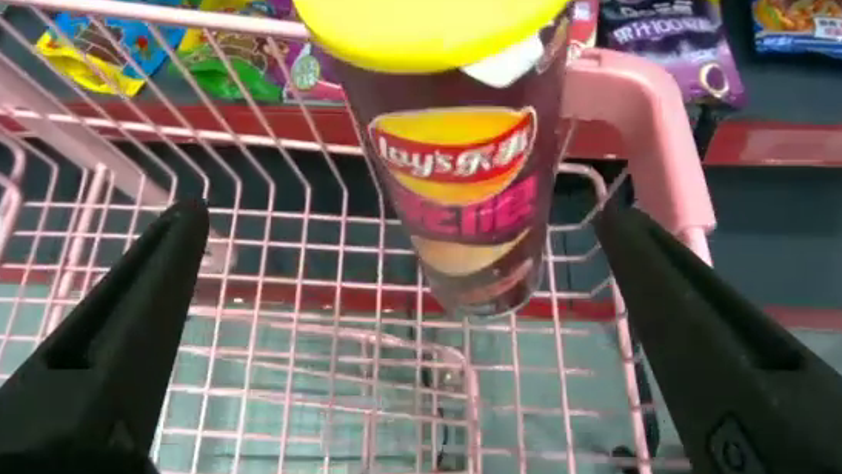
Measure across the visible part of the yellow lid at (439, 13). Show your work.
True size ≈ 5.4 cm
Endpoints: (299, 13), (559, 13)
Apparent size = 559 - 299 = 260 px
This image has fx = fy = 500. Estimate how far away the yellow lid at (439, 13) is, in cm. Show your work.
Depth = focal length × true size / apparent size = 500 × 5.4 / 260 = 10.4 cm
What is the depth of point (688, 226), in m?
0.173
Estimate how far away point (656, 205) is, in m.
0.190
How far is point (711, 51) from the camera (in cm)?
43.0
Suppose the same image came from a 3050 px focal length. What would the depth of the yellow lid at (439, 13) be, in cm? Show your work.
Depth = focal length × true size / apparent size = 3050 × 5.4 / 260 = 63.3 cm
